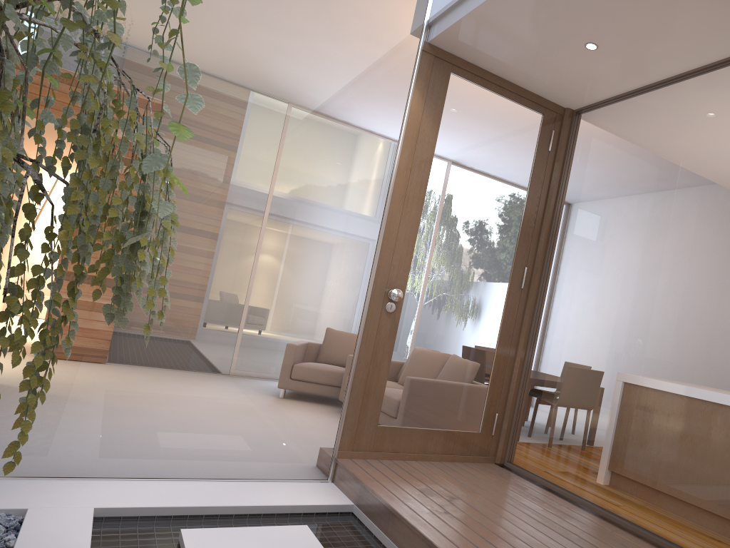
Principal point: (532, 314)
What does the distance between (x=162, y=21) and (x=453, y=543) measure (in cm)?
197

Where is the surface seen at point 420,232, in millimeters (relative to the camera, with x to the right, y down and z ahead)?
(-693, -491, 3608)

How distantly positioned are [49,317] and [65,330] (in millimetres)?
2017

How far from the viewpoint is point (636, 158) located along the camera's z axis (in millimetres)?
3541

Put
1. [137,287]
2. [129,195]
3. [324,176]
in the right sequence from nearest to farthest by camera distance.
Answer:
1. [137,287]
2. [129,195]
3. [324,176]

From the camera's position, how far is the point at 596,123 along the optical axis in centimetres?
392

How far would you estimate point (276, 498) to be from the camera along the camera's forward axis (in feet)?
9.75

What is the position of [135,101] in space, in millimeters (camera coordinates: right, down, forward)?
(-723, -383, 1079)

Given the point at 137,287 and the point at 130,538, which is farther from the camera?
the point at 130,538

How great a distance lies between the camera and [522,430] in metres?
3.95

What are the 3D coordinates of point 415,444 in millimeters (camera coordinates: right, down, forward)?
(-710, 801, 3688)

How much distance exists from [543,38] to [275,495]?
8.99ft

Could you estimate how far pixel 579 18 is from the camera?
298 centimetres

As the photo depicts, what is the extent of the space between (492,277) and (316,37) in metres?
1.70

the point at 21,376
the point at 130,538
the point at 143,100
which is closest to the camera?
the point at 130,538

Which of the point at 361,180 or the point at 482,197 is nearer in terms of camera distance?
the point at 361,180

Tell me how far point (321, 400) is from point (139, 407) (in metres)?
0.85

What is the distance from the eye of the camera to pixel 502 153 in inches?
153

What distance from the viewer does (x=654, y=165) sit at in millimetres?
3409

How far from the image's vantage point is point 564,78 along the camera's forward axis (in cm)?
369

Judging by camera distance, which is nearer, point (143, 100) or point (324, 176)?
point (143, 100)

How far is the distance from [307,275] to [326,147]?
70cm

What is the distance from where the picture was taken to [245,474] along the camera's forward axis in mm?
3148
